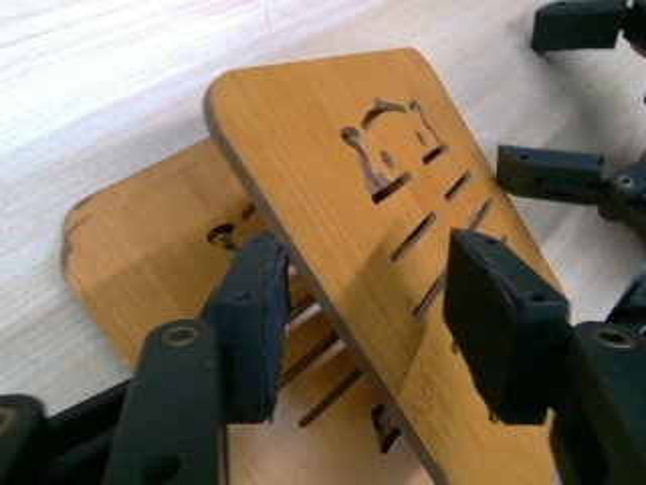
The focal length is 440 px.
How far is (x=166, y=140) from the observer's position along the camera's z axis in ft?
0.485

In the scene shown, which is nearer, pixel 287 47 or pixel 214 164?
pixel 214 164

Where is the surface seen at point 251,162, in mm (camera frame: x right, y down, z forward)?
(-19, -21, 116)

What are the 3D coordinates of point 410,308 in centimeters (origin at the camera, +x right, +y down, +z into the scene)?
(2.8, 2.1, 13.7)

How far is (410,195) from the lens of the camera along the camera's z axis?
155 mm

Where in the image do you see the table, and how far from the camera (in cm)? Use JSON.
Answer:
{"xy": [25, 122], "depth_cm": 13.1}

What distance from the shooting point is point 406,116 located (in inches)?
6.61

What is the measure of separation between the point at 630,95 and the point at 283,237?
28.2 centimetres

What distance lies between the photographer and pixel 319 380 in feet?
0.476

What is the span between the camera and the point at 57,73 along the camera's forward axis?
0.451ft

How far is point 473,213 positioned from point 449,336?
5.9 centimetres

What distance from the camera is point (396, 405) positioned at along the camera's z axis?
122 mm

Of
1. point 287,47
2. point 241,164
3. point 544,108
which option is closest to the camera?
point 241,164

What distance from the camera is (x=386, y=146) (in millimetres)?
154

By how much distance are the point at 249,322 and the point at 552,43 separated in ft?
0.791

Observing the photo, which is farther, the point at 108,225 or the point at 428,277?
the point at 428,277

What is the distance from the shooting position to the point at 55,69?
0.450ft

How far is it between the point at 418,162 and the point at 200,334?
11.7 centimetres
